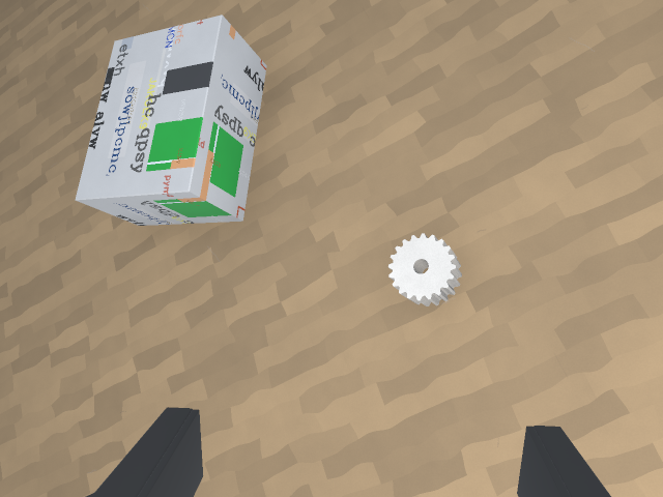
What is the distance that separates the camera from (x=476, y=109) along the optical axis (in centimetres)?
33.2

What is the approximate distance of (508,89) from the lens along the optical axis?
32.6 centimetres

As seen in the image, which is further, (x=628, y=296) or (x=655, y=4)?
(x=655, y=4)

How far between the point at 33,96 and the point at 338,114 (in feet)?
1.309

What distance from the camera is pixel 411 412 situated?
0.969ft

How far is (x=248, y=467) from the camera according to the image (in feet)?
1.087

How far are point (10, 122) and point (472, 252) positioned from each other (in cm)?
55.2

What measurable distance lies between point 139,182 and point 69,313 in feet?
0.556

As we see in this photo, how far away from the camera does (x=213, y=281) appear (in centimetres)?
38.6

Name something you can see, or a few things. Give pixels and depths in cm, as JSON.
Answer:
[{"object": "gear", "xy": [418, 262], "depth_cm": 30.0}, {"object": "box", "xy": [175, 126], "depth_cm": 35.5}]

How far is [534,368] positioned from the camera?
0.273 meters

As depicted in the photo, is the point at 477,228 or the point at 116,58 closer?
the point at 477,228

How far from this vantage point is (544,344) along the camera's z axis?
0.274m

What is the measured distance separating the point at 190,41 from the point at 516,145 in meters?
0.258

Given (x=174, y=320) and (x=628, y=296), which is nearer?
(x=628, y=296)

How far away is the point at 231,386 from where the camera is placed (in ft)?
1.160

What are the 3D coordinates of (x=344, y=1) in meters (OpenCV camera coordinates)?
(0.012, -0.213, 0.409)

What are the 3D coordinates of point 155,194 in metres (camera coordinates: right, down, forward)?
(-0.125, -0.039, 0.346)
